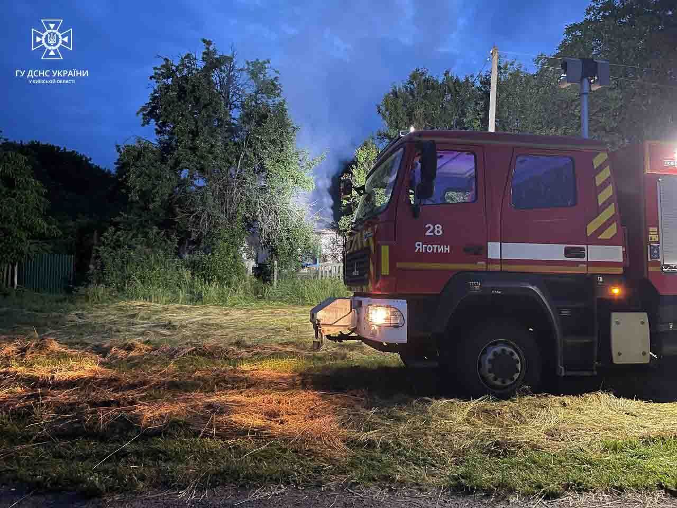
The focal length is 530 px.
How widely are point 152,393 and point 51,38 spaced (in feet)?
54.4

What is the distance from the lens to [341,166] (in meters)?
32.9

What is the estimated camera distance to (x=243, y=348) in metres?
8.72

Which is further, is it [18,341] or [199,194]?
[199,194]

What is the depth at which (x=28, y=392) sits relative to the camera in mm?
5359

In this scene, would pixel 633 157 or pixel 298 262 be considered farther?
pixel 298 262

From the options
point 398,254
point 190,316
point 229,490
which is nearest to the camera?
point 229,490

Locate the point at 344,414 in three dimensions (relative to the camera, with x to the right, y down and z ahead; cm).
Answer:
(5, 142, 468)

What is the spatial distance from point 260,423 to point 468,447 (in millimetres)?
1673

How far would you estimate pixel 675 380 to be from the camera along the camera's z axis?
22.3 feet

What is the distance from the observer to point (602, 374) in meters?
6.92

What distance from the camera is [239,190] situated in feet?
61.1

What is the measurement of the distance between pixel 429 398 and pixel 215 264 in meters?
13.4

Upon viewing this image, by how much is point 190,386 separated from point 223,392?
1.86 feet

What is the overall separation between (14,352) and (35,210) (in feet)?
40.9

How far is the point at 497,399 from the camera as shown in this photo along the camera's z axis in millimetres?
5246

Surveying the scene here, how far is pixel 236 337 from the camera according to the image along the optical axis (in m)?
10.2

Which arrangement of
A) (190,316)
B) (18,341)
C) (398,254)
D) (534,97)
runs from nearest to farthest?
(398,254), (18,341), (190,316), (534,97)

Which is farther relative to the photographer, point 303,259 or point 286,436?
point 303,259

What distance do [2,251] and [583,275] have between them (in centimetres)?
1823

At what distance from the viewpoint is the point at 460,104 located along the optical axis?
1083 inches

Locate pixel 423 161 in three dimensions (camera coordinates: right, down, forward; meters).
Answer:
(0.81, -0.88, 5.02)

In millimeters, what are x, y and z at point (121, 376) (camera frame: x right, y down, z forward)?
(-2544, 1438, 6211)
